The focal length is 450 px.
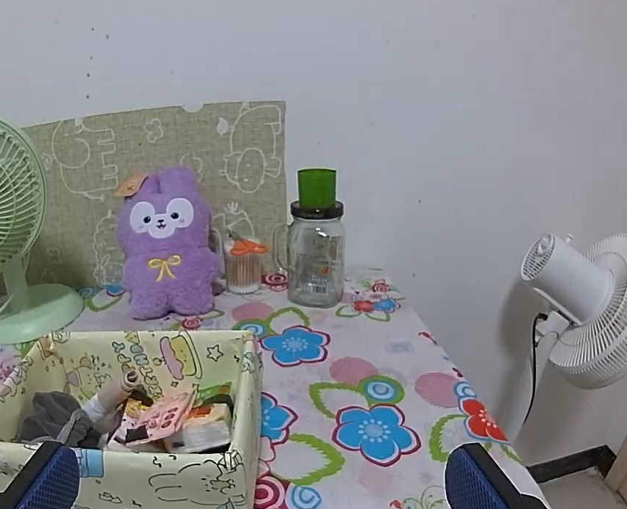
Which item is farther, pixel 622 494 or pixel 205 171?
pixel 622 494

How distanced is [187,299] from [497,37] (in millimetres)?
678

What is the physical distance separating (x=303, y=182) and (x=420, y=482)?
0.40m

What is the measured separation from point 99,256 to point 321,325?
1.275 feet

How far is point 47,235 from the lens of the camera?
65.7 cm

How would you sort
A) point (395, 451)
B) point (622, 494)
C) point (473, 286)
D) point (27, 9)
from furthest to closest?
point (622, 494), point (473, 286), point (27, 9), point (395, 451)

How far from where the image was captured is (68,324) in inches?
22.47

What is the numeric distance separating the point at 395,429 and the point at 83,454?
0.28 metres

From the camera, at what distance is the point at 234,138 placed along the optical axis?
2.205ft

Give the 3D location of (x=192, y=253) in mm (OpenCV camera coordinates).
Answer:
(-164, -4, 598)

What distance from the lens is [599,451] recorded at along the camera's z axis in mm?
1147

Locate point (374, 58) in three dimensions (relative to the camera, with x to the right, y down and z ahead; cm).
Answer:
(10.2, -31.2, 66.8)

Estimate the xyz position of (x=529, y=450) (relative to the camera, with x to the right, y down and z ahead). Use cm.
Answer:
(62.0, 51.7, 107.1)

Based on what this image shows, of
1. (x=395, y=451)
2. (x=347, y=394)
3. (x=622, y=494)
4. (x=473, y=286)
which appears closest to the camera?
(x=395, y=451)

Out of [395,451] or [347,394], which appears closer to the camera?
[395,451]

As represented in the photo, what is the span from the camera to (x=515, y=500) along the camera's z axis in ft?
0.26

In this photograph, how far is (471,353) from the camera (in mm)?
884

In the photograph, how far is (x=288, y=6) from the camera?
0.62m

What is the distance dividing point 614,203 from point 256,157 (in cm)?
76.7

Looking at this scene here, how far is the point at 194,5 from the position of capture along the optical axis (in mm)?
592

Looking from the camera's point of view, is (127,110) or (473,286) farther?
(473,286)

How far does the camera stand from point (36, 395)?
292mm

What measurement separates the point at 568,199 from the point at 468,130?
0.28 m
